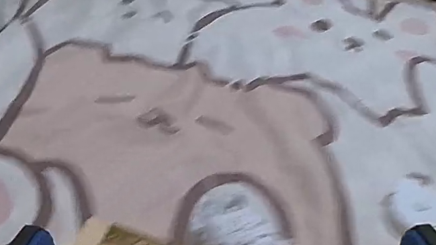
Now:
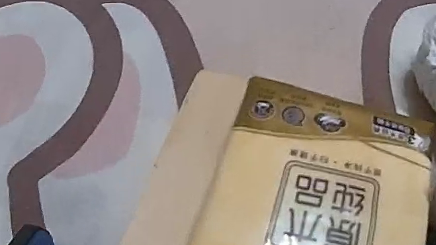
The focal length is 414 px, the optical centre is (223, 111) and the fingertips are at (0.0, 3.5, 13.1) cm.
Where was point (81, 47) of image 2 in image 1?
[31, 193]
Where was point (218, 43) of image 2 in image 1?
[103, 201]
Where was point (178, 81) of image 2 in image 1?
[81, 219]
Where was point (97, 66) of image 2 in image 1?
[41, 205]
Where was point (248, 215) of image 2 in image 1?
out of view
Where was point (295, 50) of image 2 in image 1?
[140, 208]
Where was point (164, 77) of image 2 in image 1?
[75, 216]
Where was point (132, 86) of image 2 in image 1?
[59, 219]
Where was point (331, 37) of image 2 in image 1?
[162, 202]
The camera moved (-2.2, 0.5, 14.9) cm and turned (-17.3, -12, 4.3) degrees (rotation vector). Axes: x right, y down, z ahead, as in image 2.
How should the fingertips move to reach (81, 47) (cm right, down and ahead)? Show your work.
Same point in image 1: (31, 193)
Lens distortion: too large to triangulate
Estimated depth ~ 15.2 cm
Right of the camera ~ -5.5 cm
Down from the camera ~ -2.5 cm
Offset = (right, down, depth) - fingertips = (-5.5, -2.5, 15.2) - (0.0, 3.5, 13.1) = (-5.5, -6.0, 2.1) cm
Between the fingers? no
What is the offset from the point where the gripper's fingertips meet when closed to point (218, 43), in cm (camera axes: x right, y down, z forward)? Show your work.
Same point in image 1: (103, 201)
Lens distortion: too large to triangulate
Estimated depth ~ 15.1 cm
Right of the camera = (x - centre x) * depth / focal length = (218 - 223) * 15.1 / 414 = -0.2 cm
Down from the camera = (y - centre y) * depth / focal length = (43 - 111) * 15.1 / 414 = -2.5 cm
Offset = (right, down, depth) - fingertips = (-0.2, -2.5, 15.1) - (0.0, 3.5, 13.1) = (-0.2, -6.0, 2.0) cm
Between the fingers? no
